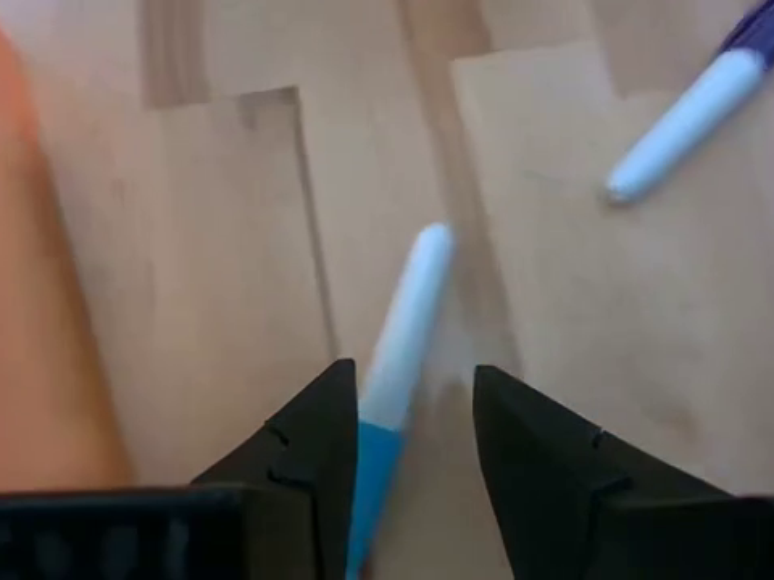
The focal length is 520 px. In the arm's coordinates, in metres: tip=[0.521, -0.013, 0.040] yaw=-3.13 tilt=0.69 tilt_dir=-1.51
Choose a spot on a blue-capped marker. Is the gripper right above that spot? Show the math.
Blue-capped marker: pixel (400, 345)
Spot straight below the gripper: (419, 394)
Offset right in the picture ≈ -0.004 m
Offset up in the picture ≈ 0.011 m
Picture right, in the arm's axes = (cos(yaw), sin(yaw)) = (cos(-3.13), sin(-3.13)) = (-1.000, -0.012)
Picture up, in the arm's axes = (-sin(yaw), cos(yaw)) = (0.012, -1.000)
Move = offset right × picture right + offset up × picture up = -0.004 × (-1.000, -0.012) + 0.011 × (0.012, -1.000) = (0.004, -0.011) m
Goal = tip + move = (0.521, -0.013) + (0.004, -0.011) = (0.525, -0.024) m
Length of the move = √(0.004² + (-0.011)²) = 0.012 m
Lined up (within 0.02 m)? 0.012 < 0.02, so yes
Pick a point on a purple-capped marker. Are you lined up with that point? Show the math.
Purple-capped marker: pixel (700, 97)
Spot straight below the gripper: (419, 394)
Offset right in the picture ≈ 0.076 m
Offset up in the picture ≈ 0.075 m
Picture right, in the arm's axes = (cos(yaw), sin(yaw)) = (cos(-3.13), sin(-3.13)) = (-1.000, -0.012)
Picture up, in the arm's axes = (-sin(yaw), cos(yaw)) = (0.012, -1.000)
Move = offset right × picture right + offset up × picture up = 0.076 × (-1.000, -0.012) + 0.075 × (0.012, -1.000) = (-0.075, -0.076) m
Goal = tip + move = (0.521, -0.013) + (-0.075, -0.076) = (0.446, -0.089) m
Length of the move = √((-0.075)² + (-0.076)²) = 0.107 m
Lined up (within 0.02 m)? 0.107 ≥ 0.02, so no
